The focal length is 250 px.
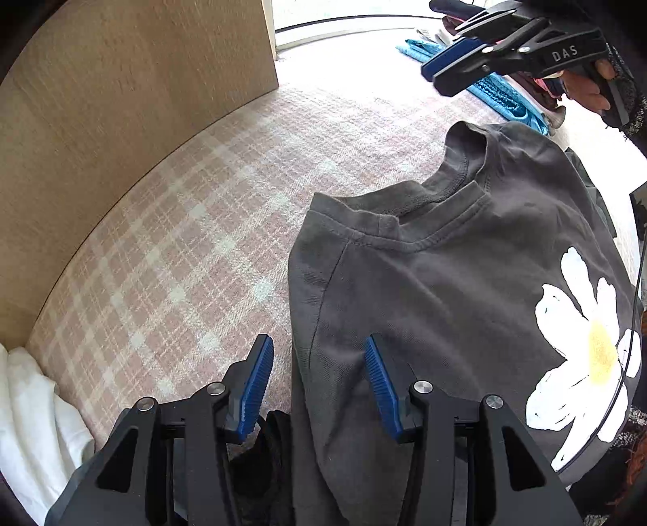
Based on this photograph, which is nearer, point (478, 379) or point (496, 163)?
point (478, 379)

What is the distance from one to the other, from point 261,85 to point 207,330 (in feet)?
0.804

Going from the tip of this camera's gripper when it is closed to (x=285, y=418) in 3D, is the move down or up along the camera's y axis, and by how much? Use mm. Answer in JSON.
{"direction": "down", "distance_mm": 46}

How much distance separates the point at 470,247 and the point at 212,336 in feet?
0.603

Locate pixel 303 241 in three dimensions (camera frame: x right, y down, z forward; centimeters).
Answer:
(-1.1, -1.9, 15.0)

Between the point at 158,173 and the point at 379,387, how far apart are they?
0.776 feet

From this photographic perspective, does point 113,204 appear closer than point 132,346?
No

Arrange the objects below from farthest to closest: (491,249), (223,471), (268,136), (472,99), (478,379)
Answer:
1. (472,99)
2. (268,136)
3. (491,249)
4. (478,379)
5. (223,471)

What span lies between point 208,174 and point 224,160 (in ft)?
0.061

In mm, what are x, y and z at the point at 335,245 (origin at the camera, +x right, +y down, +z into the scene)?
(9, -16, 150)

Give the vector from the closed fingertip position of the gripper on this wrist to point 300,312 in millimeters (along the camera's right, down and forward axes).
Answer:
(-11, -12, 5)

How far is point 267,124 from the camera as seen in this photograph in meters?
0.193

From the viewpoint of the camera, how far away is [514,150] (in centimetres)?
17.4

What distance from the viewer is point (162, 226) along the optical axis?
0.162 m

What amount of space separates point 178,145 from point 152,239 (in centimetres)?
10.7

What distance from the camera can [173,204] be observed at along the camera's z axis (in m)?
0.168

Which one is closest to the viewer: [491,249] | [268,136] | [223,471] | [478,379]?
[223,471]

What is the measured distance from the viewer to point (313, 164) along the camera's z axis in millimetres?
178

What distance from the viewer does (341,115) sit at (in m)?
0.197

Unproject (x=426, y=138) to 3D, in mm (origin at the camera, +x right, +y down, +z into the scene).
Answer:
(98, -124, 191)

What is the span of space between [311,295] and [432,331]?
7.4 centimetres

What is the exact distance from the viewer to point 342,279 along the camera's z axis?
14.4 cm

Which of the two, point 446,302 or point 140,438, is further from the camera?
point 446,302

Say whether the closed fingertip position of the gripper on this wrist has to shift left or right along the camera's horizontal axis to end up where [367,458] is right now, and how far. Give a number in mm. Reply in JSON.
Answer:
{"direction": "right", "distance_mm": 26}

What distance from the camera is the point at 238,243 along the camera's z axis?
158 mm

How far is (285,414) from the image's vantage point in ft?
0.393

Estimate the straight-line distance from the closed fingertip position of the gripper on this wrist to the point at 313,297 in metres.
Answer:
0.023
